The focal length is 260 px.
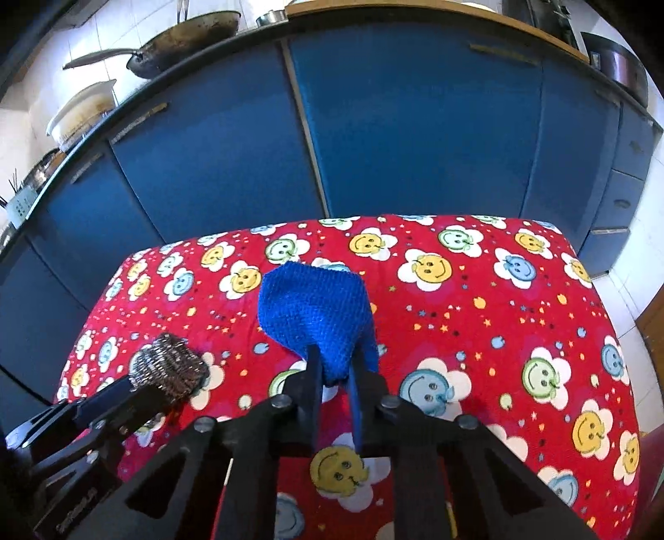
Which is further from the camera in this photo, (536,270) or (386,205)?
(386,205)

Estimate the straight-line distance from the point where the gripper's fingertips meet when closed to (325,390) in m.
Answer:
0.020

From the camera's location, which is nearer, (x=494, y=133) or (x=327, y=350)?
(x=327, y=350)

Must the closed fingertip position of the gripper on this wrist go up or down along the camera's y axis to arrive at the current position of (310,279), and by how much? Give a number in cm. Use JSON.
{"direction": "up", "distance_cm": 4.1}

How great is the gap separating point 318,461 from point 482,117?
51.6cm

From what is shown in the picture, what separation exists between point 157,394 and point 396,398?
13.3cm

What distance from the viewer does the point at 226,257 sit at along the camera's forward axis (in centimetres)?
22.1

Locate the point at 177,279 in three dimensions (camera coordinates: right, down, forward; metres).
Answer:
(-0.155, -0.009, 0.221)

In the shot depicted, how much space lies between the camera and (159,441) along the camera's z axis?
4.60 inches

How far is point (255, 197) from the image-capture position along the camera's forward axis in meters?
0.437

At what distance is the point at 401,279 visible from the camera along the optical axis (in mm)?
171

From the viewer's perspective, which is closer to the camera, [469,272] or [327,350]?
[327,350]

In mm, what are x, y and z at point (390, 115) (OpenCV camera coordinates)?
(92, -275, 331)

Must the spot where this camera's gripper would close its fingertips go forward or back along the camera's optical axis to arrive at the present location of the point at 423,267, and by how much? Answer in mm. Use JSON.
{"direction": "forward", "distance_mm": 44}

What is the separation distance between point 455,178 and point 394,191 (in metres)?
0.128

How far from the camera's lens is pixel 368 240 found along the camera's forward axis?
0.669 ft

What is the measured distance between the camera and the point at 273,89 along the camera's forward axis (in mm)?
292

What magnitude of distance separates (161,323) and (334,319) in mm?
171

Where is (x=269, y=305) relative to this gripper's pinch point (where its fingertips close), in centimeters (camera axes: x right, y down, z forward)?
(-3.5, -2.8, 0.2)

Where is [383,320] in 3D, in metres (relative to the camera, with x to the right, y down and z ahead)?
(0.031, 0.020, 0.153)

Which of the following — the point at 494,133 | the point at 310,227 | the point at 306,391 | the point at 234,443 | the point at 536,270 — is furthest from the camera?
the point at 494,133

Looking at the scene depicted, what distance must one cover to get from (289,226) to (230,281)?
7.7 centimetres

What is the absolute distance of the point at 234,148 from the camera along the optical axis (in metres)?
0.361

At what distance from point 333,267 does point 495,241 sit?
0.137m

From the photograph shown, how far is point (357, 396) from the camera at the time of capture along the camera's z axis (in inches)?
3.31

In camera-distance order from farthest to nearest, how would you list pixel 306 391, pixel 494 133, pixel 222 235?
pixel 494 133
pixel 222 235
pixel 306 391

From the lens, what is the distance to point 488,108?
11.79 inches
